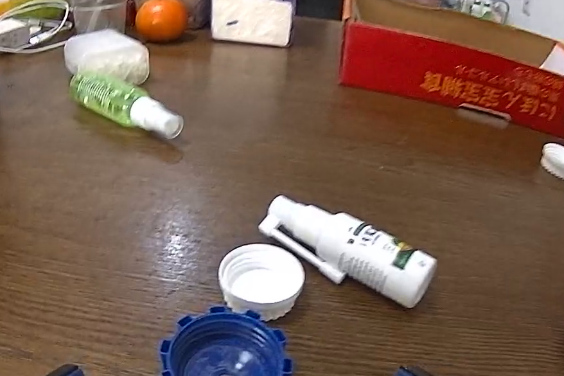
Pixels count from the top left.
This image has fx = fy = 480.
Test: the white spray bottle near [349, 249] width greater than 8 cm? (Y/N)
N
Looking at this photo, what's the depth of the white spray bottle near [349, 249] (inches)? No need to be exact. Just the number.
9
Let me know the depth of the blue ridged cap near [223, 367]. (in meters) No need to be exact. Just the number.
0.20
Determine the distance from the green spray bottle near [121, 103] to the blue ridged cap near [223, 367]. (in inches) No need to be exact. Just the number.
10
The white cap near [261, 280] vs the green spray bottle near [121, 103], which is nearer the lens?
white cap
